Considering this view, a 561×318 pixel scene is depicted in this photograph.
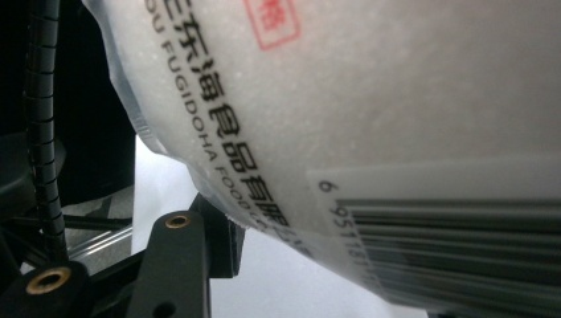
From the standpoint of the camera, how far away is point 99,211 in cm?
133.8

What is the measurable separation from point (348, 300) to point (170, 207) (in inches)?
6.19

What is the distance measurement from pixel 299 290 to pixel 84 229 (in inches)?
58.37

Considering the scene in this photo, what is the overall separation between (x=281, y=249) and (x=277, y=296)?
0.028 metres

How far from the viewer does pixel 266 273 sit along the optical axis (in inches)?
6.62

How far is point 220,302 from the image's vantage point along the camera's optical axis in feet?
0.537

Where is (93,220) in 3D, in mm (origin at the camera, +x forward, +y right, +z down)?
(1201, -785, 260)

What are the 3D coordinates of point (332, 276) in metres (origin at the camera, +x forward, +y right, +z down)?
(0.156, 0.029, 0.064)

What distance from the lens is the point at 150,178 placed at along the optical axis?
0.895 ft

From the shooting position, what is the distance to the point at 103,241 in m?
1.213

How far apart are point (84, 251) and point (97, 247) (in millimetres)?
60

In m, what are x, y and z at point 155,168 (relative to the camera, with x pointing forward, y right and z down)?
(0.281, -0.122, 0.010)

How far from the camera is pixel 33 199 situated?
0.176m

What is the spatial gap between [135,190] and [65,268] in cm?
21.8

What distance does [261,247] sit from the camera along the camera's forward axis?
18.3 centimetres

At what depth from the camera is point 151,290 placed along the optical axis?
59 millimetres

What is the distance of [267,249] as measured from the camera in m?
0.180
